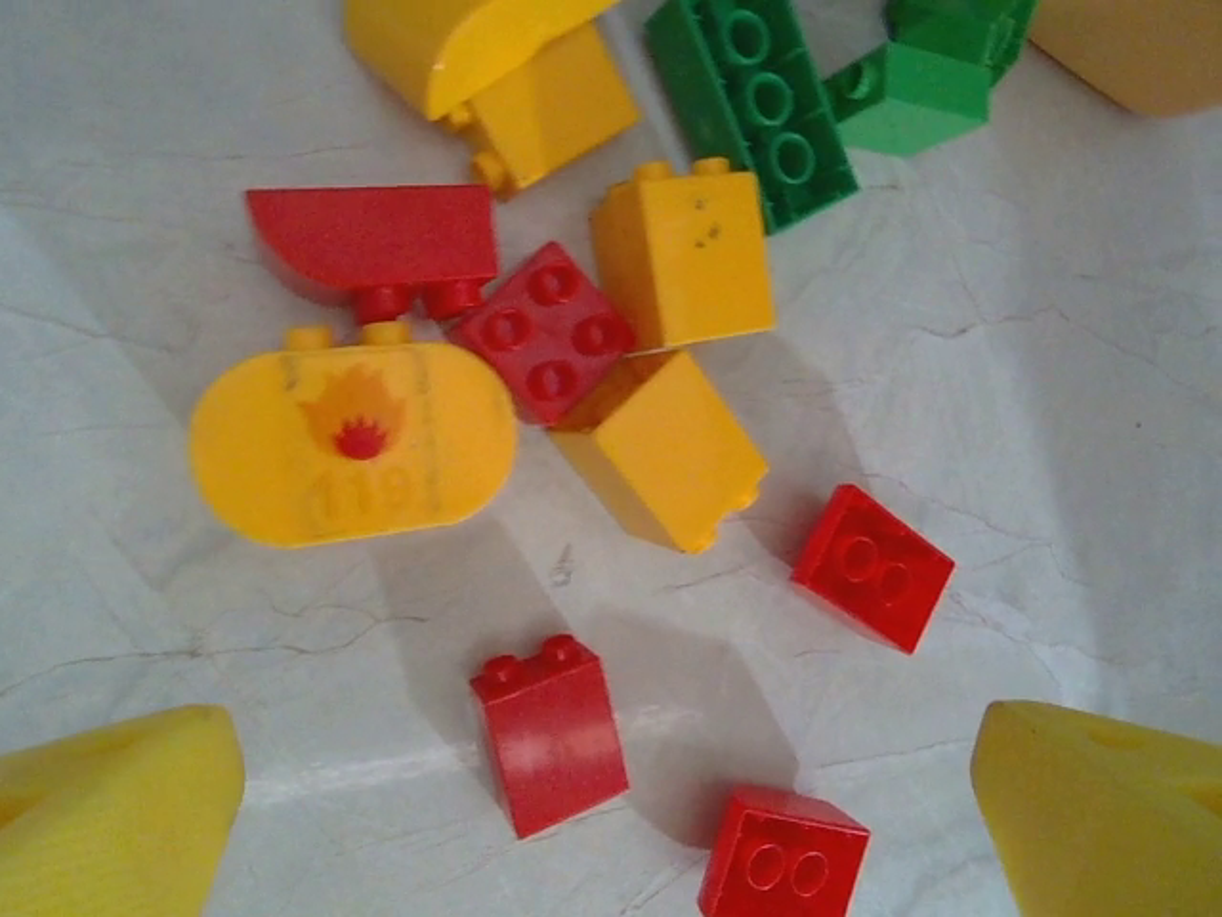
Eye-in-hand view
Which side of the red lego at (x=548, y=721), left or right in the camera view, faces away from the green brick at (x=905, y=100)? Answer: Left.
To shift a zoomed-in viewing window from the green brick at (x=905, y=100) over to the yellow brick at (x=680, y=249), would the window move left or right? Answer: Left.
